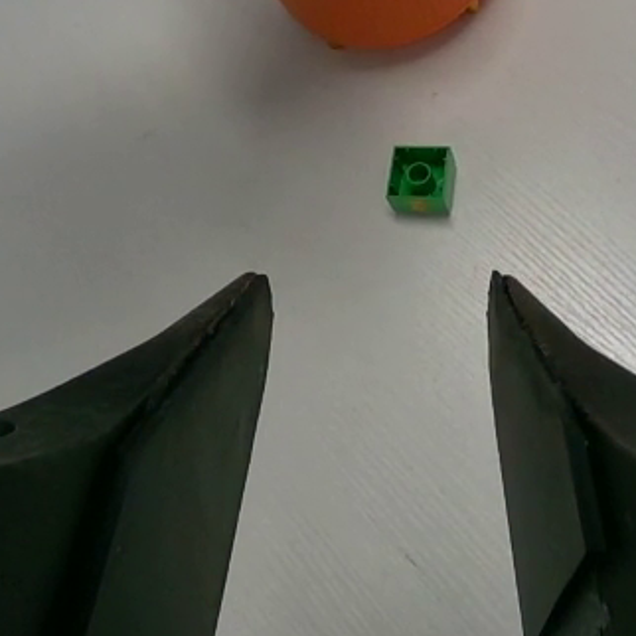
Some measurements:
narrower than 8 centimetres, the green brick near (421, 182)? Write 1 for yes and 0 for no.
1

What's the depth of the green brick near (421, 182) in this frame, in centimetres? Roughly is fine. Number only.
41

